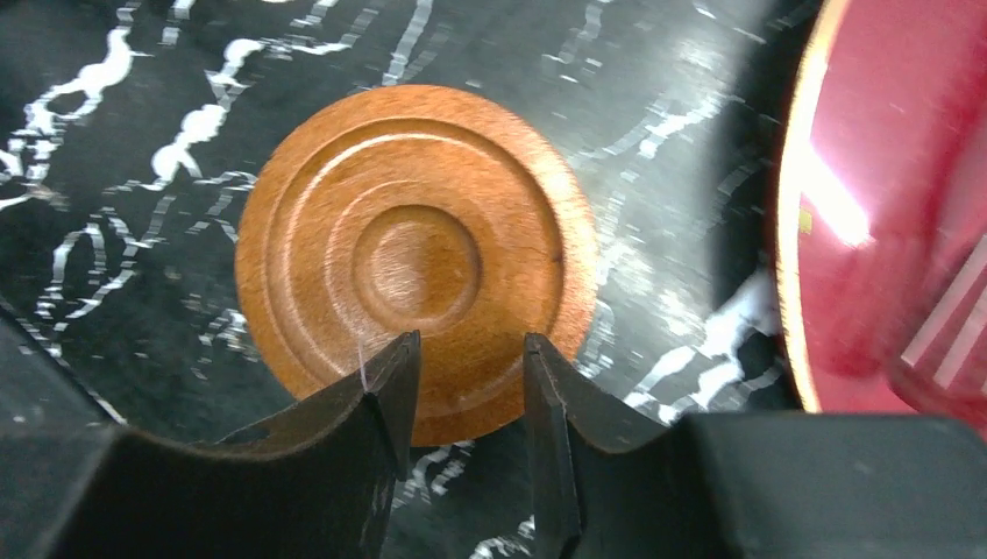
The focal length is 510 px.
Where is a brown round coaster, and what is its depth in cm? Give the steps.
Position in the image: (416, 226)
Opposite edges: (252, 192), (587, 327)
Size in the image = sqrt((587 - 252)**2 + (327 - 192)**2) = 361 px
Real size ~ 10.7 cm
Distance = focal length * real size / size in the image = 510 * 10.7 / 361 = 15.1 cm
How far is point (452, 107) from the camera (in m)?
0.145
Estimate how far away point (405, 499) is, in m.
0.171
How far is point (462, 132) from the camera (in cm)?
14.7
